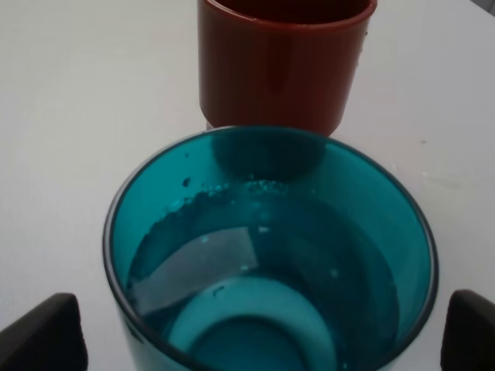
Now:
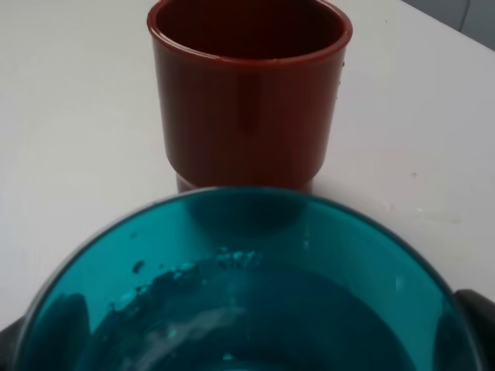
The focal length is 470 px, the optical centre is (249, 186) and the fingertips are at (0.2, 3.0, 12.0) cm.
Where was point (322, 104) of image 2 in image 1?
[343, 68]
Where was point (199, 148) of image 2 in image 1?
[230, 99]
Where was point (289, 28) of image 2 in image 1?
out of view
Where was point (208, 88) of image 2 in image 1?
[241, 45]
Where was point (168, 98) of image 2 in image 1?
[205, 52]
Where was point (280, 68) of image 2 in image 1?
[308, 32]
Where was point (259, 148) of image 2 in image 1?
[284, 103]
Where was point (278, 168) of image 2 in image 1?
[299, 122]
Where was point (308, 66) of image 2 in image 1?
[334, 33]
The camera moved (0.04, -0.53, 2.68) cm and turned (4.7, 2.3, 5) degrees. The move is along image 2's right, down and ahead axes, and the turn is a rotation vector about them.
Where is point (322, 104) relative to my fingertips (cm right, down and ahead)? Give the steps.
Same point in image 1: (343, 68)
Lens distortion: small
With the camera's turn undone = (343, 68) rotated by (-4.7, -2.3, -5) degrees = (313, 102)
Parallax in x = 313 − 322 = -9 px, too small to triangulate
Estimated depth ≈ 19.1 cm
Right of the camera = (x − centre x) × depth ÷ focal length = (322 − 249) × 19.1 ÷ 470 = 3.0 cm
Down from the camera = (y − centre y) × depth ÷ focal length = (104 − 186) × 19.1 ÷ 470 = -3.3 cm
Offset = (right, down, depth) − fingertips = (3.0, -3.3, 19.1) − (0.2, 3.0, 12.0) = (2.8, -6.3, 7.1) cm
Between the fingers? no
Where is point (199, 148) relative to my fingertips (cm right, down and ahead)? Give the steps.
Same point in image 1: (230, 99)
Lens distortion: small
With the camera's turn undone = (230, 99) rotated by (-4.7, -2.3, -5) degrees = (206, 141)
Parallax in x = 206 − 199 = 7 px, too small to triangulate
Estimated depth ≈ 19.5 cm
Right of the camera = (x − centre x) × depth ÷ focal length = (199 − 249) × 19.5 ÷ 470 = -2.1 cm
Down from the camera = (y − centre y) × depth ÷ focal length = (148 − 186) × 19.5 ÷ 470 = -1.6 cm
Offset = (right, down, depth) − fingertips = (-2.1, -1.6, 19.5) − (0.2, 3.0, 12.0) = (-2.3, -4.6, 7.5) cm
Between the fingers? no
